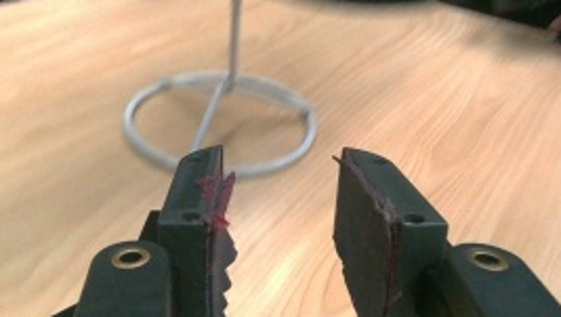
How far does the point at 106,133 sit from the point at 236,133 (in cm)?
8.9

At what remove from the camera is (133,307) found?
2.33 inches

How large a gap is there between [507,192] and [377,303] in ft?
0.831

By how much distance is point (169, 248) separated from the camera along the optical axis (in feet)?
0.247

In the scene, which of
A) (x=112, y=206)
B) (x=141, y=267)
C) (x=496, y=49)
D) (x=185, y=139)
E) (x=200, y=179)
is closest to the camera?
(x=141, y=267)

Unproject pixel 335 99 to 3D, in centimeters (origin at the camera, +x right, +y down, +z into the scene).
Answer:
(4.3, -4.7, 37.8)

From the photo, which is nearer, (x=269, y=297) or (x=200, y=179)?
(x=200, y=179)

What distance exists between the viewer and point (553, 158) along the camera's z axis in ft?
1.129

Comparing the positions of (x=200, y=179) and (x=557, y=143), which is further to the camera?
(x=557, y=143)

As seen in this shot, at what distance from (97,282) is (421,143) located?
304mm

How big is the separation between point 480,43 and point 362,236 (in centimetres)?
49.4

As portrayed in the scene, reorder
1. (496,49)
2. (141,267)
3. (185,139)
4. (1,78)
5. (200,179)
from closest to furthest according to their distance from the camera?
(141,267), (200,179), (185,139), (1,78), (496,49)

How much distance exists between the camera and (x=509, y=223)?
279 mm

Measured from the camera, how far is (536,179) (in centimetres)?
31.9

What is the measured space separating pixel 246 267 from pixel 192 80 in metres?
0.197

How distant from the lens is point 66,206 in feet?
0.795

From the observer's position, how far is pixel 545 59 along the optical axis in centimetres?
50.1

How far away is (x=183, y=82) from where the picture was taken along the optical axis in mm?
368

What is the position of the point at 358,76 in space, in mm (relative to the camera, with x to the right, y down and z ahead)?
(68, -73, 419)

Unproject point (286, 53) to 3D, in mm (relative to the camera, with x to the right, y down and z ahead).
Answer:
(5, -100, 443)

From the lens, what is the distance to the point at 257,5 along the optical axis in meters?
0.552

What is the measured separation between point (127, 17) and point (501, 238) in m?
0.407

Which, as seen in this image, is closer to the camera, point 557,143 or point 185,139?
point 185,139
